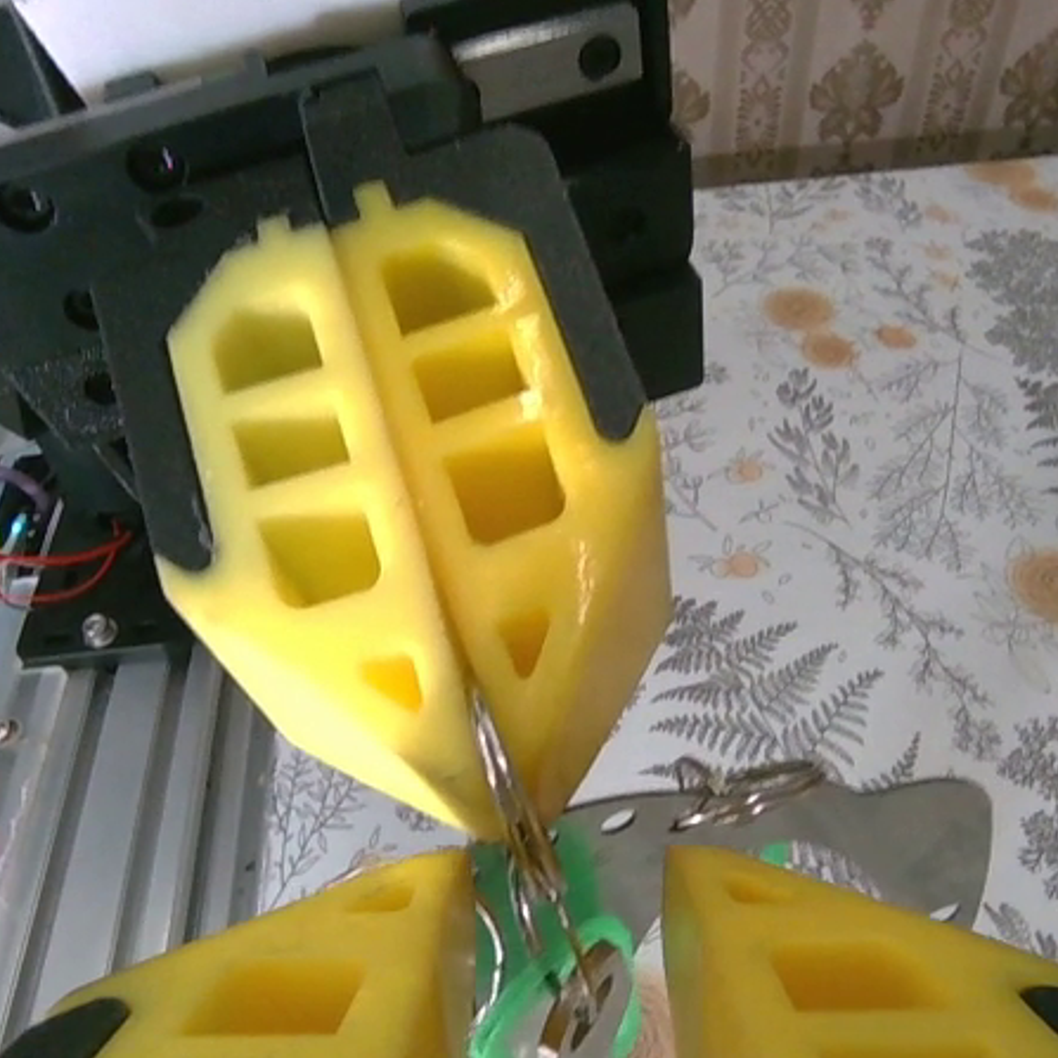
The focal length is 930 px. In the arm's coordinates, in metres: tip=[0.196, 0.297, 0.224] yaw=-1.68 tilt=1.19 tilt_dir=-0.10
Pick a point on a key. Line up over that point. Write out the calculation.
Key: at (555, 1014)
Going straight down, the gripper lands at: (571, 923)
Error right in the picture ≈ -0.002 m
Error up in the picture ≈ -0.005 m
Picture right, in the arm's axes = (cos(yaw), sin(yaw)) = (cos(-1.68), sin(-1.68)) = (-0.109, -0.994)
Picture up, in the arm's axes = (-sin(yaw), cos(yaw)) = (0.994, -0.109)
Move = error right * picture right + error up * picture up = -0.002 * (-0.109, -0.994) + (-0.005) * (0.994, -0.109) = (-0.005, 0.003) m
Goal = tip + move = (0.196, 0.297) + (-0.005, 0.003) = (0.191, 0.300) m
Length of the move = sqrt((-0.005)^2 + 0.003^2) = 0.006 m
Lined up before moving (within 0.02 m)? 0.006 < 0.02, so yes
